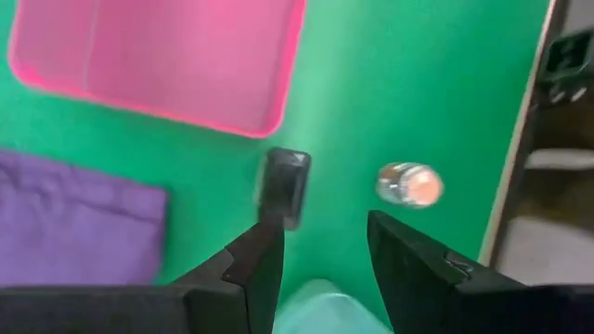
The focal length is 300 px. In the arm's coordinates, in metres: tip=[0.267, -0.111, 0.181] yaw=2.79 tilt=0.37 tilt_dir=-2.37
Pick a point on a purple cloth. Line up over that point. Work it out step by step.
Purple cloth: pixel (83, 217)
Going straight down, the gripper lands at: (288, 194)
Error right in the image: about -0.170 m
Error up in the image: about -0.025 m
Image right, in the arm's axes = (cos(yaw), sin(yaw)) = (cos(2.79), sin(2.79)) = (-0.939, 0.344)
Image up, in the arm's axes = (-sin(yaw), cos(yaw)) = (-0.344, -0.939)
Move = error right * image right + error up * image up = -0.170 * (-0.939, 0.344) + (-0.025) * (-0.344, -0.939) = (0.168, -0.035) m
New position = tip + move = (0.267, -0.111) + (0.168, -0.035) = (0.435, -0.146) m
Length of the move = sqrt(0.168^2 + (-0.035)^2) = 0.172 m
Lined up already (within 0.02 m)? 0.172 >= 0.02, so no
